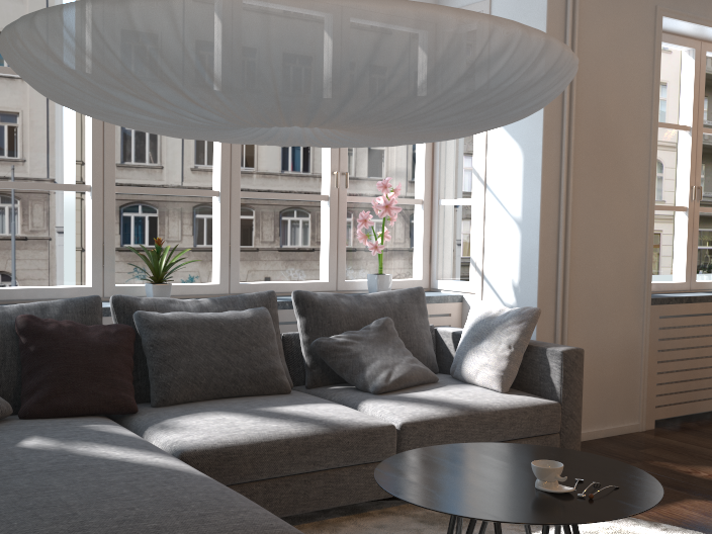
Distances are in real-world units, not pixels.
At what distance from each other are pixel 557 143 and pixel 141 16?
3.50m

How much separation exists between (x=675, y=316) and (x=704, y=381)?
0.46 metres

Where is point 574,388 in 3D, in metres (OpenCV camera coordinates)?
(1.04, 0.58, 4.23)

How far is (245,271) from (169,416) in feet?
166

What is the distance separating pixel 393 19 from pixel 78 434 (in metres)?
2.15

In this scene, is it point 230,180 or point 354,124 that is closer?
point 354,124

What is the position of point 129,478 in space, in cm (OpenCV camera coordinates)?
(-68, 64, 268)

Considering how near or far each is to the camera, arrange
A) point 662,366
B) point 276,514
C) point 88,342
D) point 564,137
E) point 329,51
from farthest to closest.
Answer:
point 662,366 → point 564,137 → point 88,342 → point 276,514 → point 329,51

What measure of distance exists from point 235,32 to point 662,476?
3525 mm

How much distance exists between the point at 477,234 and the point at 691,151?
68.1 inches

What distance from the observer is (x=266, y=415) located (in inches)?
143

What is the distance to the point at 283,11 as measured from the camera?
5.51 ft

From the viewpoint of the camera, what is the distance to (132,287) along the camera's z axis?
15.0ft

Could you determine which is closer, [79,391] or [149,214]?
[79,391]

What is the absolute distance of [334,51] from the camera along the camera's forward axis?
5.73 feet

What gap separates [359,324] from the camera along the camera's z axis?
453 centimetres

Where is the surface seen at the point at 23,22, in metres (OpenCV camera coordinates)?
(-0.70, -0.52, 1.92)

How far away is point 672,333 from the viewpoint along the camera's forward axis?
5501 mm

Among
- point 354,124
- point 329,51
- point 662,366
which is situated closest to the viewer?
point 329,51

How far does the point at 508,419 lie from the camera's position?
3.99m

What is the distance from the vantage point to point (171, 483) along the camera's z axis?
264 cm

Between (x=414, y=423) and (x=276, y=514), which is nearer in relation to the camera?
(x=276, y=514)

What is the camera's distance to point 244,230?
177ft
